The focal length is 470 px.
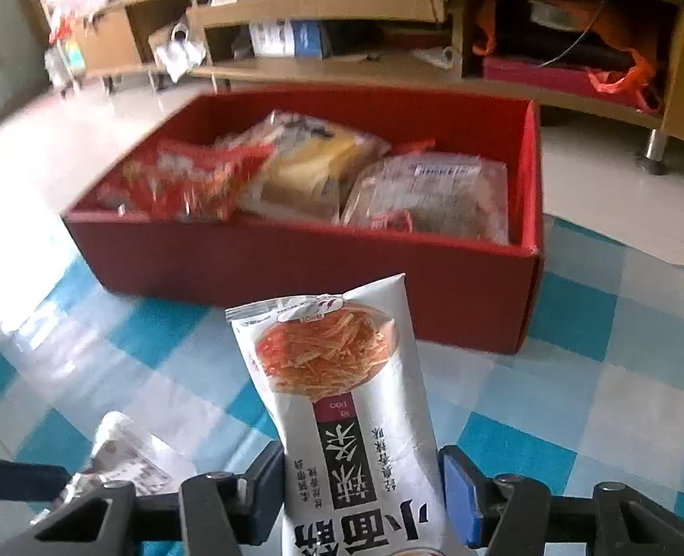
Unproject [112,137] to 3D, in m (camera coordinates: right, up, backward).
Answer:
(-0.731, 0.472, -1.340)

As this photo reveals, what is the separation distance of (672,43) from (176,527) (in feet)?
3.309

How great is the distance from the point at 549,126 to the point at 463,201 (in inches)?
33.79

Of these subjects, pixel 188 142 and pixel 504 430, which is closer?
pixel 504 430

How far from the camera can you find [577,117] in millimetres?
966

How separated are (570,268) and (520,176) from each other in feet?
0.259

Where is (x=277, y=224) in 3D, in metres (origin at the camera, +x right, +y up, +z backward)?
(-0.030, 0.025, -0.221)

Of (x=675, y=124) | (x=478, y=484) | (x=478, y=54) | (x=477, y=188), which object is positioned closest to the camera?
(x=478, y=484)

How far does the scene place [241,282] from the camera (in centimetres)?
26.0

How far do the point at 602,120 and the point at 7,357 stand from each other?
1.178 m

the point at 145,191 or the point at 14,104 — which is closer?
the point at 145,191

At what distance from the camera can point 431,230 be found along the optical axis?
230 millimetres

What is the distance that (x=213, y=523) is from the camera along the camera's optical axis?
71mm

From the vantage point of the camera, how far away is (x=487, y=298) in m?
0.211

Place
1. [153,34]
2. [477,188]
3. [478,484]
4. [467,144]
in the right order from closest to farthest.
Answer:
[478,484] < [477,188] < [467,144] < [153,34]

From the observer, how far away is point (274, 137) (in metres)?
0.325

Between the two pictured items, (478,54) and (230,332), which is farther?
(478,54)

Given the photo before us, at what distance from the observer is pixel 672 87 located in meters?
0.609

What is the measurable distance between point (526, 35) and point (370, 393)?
2.918 feet

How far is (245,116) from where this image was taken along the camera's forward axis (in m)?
0.392

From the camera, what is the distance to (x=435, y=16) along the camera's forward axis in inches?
29.75

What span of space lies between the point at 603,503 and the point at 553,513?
10 mm

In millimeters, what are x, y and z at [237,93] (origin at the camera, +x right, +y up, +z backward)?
(-90, 162, -381)
